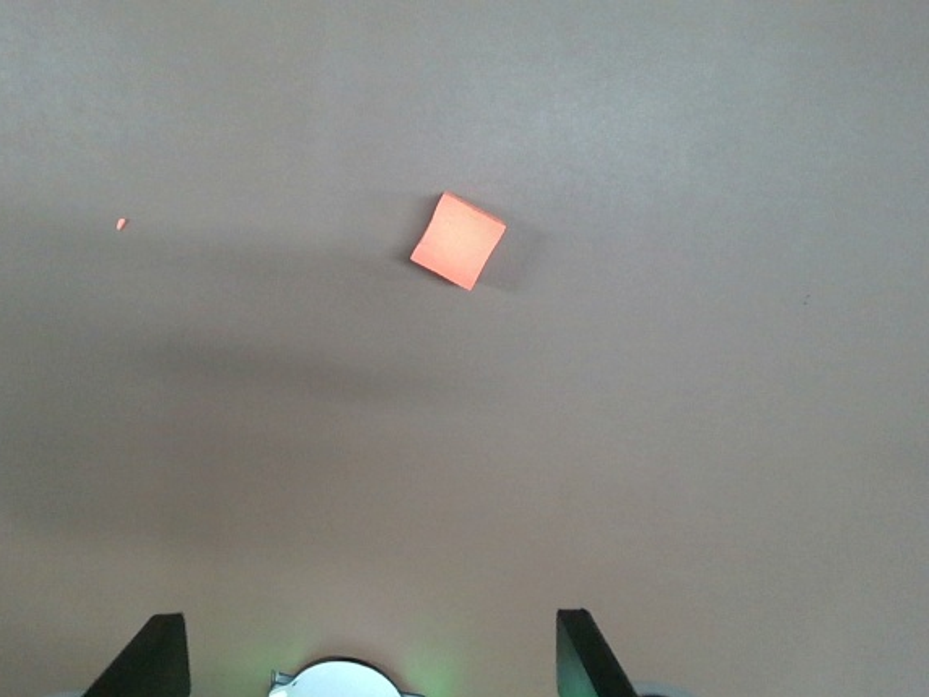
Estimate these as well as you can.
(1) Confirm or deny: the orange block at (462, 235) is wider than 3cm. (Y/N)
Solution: Y
